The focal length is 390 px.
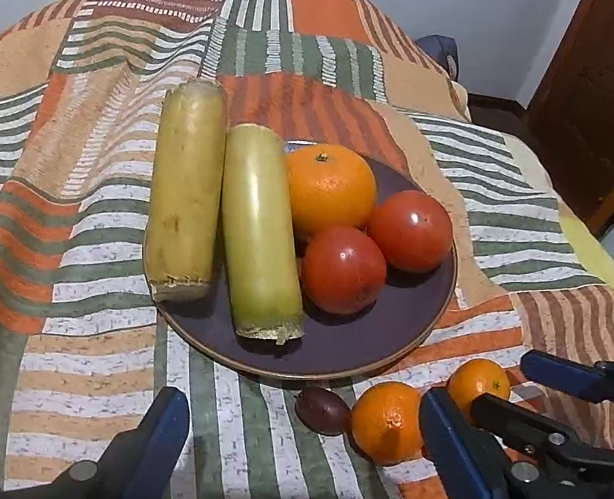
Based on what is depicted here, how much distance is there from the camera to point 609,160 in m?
1.430

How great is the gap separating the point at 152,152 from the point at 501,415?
0.280 metres

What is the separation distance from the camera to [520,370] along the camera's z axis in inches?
7.41

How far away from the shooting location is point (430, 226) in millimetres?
209

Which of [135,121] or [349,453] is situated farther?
[135,121]

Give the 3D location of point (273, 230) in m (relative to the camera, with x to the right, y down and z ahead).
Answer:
(-0.016, -0.009, 0.190)

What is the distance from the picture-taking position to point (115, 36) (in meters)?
0.361

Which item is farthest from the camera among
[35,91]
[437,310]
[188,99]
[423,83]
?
[423,83]

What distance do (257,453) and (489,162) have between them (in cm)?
34.6

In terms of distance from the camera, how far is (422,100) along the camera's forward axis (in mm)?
466

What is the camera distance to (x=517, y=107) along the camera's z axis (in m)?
1.948

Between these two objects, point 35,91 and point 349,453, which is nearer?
point 349,453

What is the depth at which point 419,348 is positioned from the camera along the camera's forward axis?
204mm

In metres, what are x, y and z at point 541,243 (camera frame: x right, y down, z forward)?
(0.207, -0.010, 0.300)

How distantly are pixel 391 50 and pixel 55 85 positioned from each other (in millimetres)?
444

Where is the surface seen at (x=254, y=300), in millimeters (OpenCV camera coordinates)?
(-24, 23, 178)

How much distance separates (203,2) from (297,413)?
549 millimetres

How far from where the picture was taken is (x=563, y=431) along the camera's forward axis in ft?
0.391

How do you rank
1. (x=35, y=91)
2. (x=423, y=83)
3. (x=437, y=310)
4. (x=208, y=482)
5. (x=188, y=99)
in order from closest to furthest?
(x=208, y=482) < (x=188, y=99) < (x=437, y=310) < (x=35, y=91) < (x=423, y=83)

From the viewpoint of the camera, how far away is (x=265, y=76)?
37.6 centimetres

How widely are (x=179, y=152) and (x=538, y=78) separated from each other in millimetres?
2277

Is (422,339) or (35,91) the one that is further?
(35,91)

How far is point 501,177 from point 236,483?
1.160 ft
